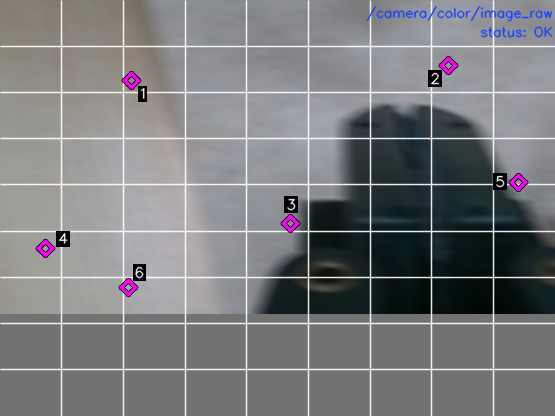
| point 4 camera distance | 6.0 in |
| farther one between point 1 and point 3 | point 1 |
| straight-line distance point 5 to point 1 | 3.5 in |
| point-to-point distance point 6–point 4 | 0.8 in |
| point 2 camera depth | 5.6 in |
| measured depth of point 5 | 5.1 in |
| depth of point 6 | 5.7 in |
